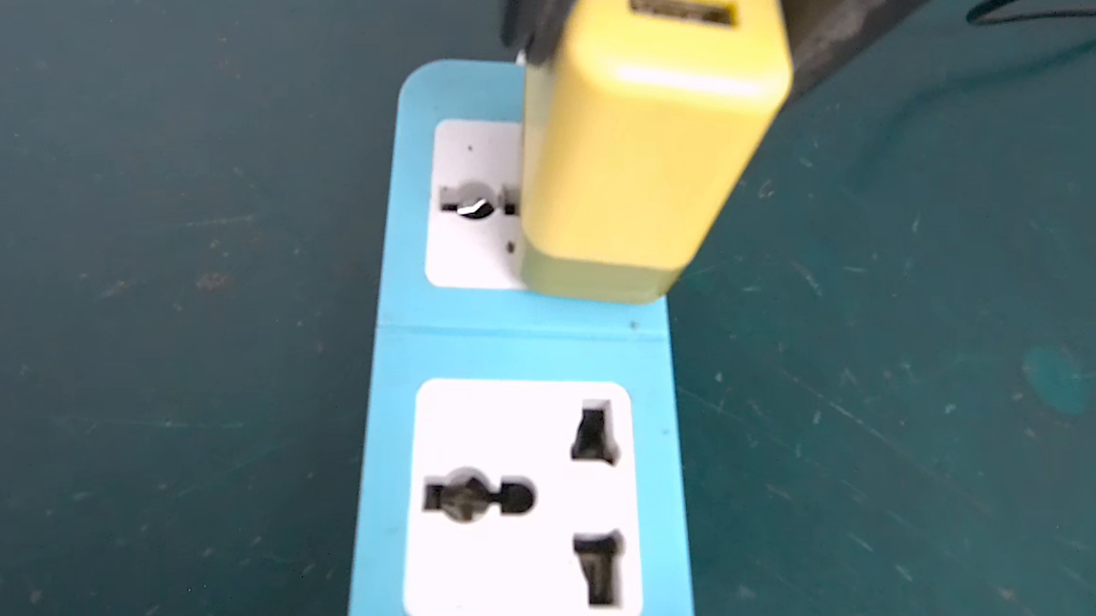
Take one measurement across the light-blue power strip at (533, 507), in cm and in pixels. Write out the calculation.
Actual size ≈ 4.7 cm
Endpoints: (359, 507), (683, 507)
Size in the image = 683 − 359 = 324 px
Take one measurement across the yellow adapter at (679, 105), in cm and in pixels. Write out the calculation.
Actual size ≈ 2.5 cm
Endpoints: (561, 36), (755, 149)
Size in the image = √((755 − 561)² + (149 − 36)²) = 225 px
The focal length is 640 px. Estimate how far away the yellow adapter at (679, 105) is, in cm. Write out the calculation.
Distance = focal length × actual size / size in the image = 640 × 2.5 / 225 = 7.1 cm
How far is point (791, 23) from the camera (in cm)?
7.5
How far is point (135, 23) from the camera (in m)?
0.171
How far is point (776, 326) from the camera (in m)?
0.134
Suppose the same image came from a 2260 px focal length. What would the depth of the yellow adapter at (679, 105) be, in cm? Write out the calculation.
Distance = focal length × actual size / size in the image = 2260 × 2.5 / 225 = 25.1 cm
